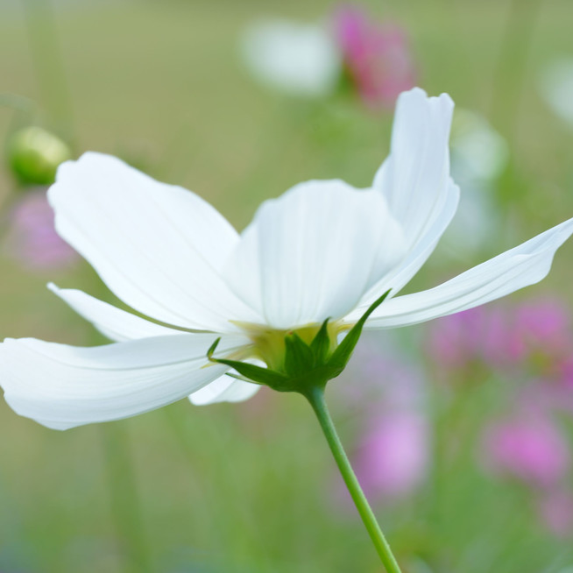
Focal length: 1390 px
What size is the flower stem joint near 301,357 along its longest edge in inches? approx. 1.0 inches
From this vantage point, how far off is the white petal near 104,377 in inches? approx. 7.5 inches
